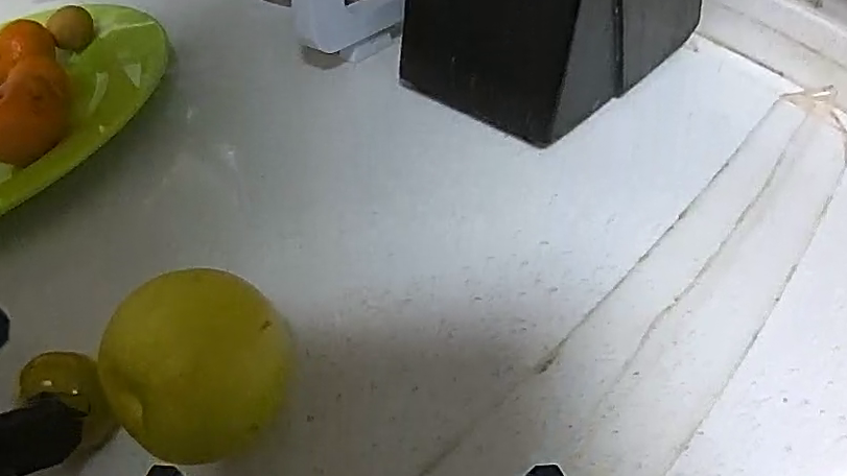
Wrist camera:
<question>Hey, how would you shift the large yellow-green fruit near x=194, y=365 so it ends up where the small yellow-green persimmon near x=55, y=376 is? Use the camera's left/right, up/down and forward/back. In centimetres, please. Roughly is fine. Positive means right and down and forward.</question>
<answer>[-4, +1, +2]</answer>
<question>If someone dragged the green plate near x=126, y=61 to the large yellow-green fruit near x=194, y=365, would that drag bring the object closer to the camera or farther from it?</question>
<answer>closer</answer>
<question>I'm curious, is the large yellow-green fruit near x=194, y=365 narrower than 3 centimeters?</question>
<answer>No</answer>
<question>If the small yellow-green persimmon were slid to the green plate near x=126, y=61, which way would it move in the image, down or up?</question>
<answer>up</answer>
